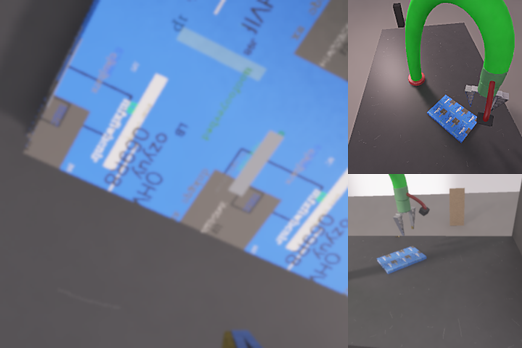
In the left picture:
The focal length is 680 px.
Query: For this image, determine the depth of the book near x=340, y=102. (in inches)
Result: Approximately 8.1 in
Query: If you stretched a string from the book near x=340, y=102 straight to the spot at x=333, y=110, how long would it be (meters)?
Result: Approximately 0.003 m
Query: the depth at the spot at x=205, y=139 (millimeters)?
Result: Approximately 206 mm
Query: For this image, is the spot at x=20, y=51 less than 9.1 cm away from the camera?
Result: Nope
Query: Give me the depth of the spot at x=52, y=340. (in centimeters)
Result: Approximately 25.7 cm
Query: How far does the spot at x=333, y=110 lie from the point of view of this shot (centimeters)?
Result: Approximately 20.6 cm
